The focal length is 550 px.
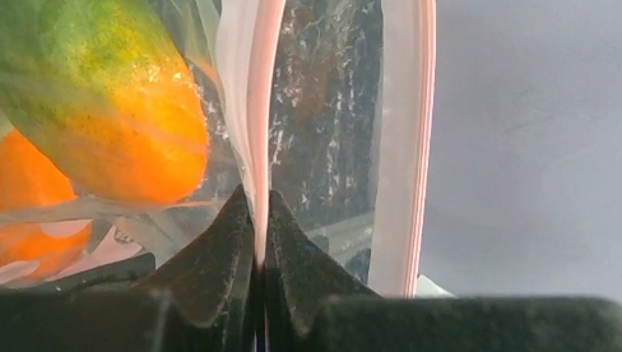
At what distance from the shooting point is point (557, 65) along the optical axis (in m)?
0.750

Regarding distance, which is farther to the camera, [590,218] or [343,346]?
[590,218]

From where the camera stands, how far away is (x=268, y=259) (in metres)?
0.103

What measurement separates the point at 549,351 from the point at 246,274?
0.069 m

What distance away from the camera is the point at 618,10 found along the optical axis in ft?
2.328

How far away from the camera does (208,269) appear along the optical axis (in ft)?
0.294

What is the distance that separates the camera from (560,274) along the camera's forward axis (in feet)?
2.558

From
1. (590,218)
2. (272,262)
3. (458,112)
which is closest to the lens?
(272,262)

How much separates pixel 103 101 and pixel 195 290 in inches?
4.51

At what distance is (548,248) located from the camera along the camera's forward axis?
0.783 metres

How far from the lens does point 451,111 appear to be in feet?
2.707

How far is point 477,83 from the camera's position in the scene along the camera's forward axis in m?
0.802

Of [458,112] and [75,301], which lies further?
[458,112]

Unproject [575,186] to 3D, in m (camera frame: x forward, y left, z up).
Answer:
(0.757, -0.348, -0.013)

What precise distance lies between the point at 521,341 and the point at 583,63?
2.611 feet

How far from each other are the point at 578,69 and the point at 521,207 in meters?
0.199

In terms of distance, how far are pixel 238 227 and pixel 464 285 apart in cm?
78.7

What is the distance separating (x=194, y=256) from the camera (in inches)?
3.78

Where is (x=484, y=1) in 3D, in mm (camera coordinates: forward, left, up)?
(784, -245, 247)

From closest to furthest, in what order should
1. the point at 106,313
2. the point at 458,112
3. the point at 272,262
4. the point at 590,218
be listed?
the point at 106,313 → the point at 272,262 → the point at 590,218 → the point at 458,112

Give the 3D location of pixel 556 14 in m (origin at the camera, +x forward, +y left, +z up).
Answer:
(0.743, -0.326, 0.216)

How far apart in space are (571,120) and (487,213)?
171 mm

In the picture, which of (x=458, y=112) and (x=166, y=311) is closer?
(x=166, y=311)
